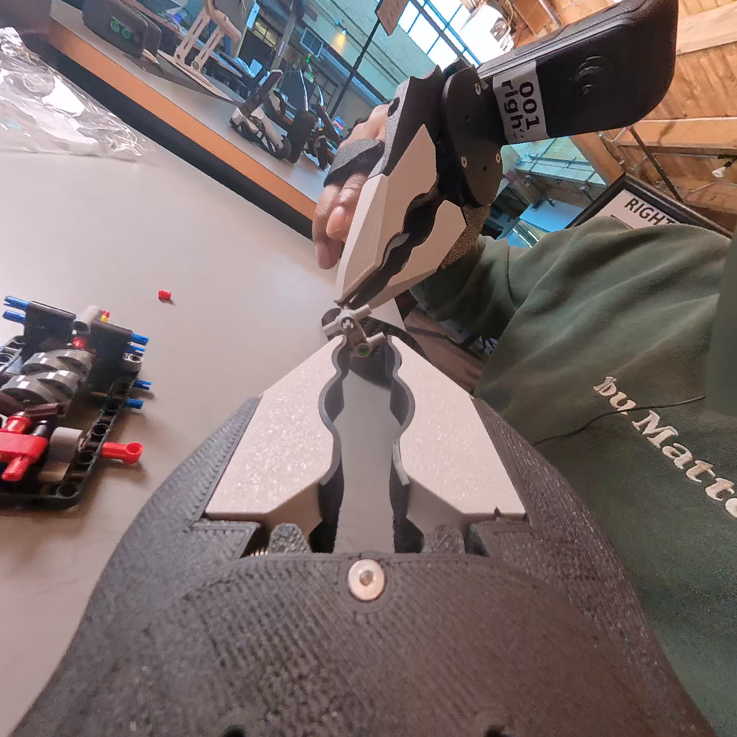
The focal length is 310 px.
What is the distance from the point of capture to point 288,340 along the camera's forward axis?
322mm

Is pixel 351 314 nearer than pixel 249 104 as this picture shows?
Yes

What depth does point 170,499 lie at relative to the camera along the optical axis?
0.066 meters

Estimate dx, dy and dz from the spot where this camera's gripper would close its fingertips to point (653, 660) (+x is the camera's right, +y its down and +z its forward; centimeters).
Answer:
(4.2, 5.7, -10.8)

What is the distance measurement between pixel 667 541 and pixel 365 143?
280 mm

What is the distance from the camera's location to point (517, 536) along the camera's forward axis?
0.198 ft

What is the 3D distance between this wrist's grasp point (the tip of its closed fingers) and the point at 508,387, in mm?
214

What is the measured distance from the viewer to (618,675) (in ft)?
0.134

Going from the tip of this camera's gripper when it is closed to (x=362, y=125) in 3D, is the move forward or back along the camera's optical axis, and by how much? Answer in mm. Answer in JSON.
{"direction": "forward", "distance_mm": 47}

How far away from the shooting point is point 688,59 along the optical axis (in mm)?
2925

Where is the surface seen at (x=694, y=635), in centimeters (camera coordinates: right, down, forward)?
(16.5, 13.5, 15.7)

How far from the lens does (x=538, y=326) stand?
334 mm

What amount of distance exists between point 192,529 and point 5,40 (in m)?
0.641

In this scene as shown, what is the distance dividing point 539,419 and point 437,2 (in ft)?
21.095

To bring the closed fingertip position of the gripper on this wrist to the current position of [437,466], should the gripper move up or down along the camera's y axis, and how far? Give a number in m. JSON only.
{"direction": "down", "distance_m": 0.038}

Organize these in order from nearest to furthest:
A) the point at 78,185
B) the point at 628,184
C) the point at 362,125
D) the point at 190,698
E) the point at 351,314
1. the point at 190,698
2. the point at 351,314
3. the point at 362,125
4. the point at 78,185
5. the point at 628,184

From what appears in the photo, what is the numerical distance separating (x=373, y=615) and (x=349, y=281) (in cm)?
13.4

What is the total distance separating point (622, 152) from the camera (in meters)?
4.324

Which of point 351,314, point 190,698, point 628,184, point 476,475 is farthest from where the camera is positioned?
point 628,184

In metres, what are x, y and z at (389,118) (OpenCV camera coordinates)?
(0.011, -0.125, 0.155)

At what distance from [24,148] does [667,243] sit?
0.603 m

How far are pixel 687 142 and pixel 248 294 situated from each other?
530.4 cm

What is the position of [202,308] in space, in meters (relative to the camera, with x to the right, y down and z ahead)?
(-0.149, -0.054, 0.278)

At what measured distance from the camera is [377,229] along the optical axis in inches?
5.97

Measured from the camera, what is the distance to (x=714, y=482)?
6.81 inches

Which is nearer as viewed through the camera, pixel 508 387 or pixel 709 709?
pixel 709 709
